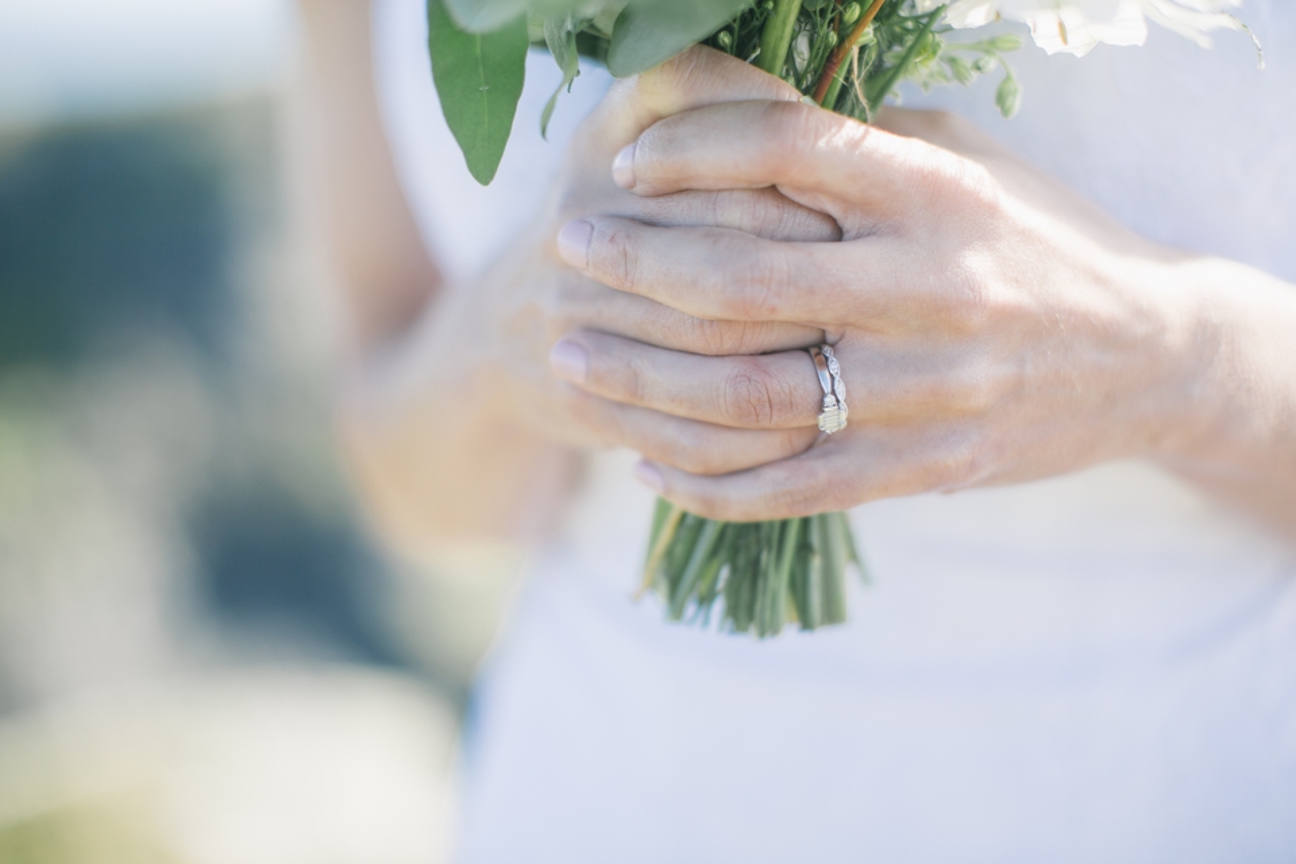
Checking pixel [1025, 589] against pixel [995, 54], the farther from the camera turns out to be pixel [1025, 589].
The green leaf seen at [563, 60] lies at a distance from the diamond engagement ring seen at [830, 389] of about 8.9 centimeters.
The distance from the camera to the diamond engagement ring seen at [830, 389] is 25.4 centimeters.
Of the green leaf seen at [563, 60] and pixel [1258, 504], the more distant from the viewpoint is pixel [1258, 504].
